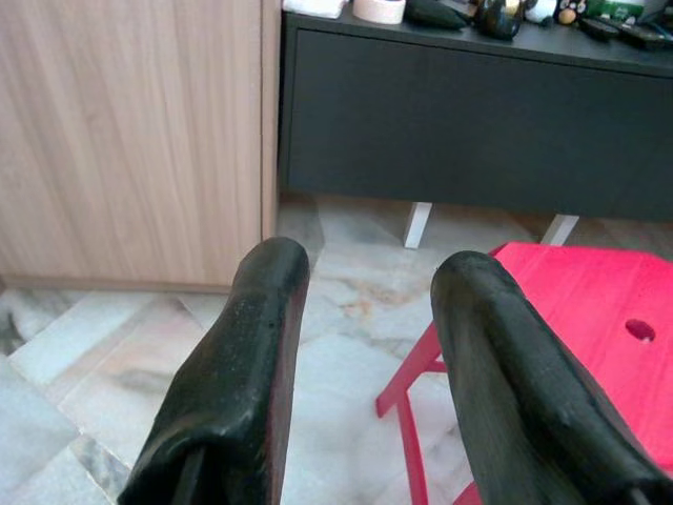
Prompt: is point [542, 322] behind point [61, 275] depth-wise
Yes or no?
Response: No.

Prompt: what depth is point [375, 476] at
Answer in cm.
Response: 72.6 centimetres.

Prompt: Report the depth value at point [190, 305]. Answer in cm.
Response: 94.9 centimetres.

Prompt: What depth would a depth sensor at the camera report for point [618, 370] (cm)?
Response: 39.1 centimetres.

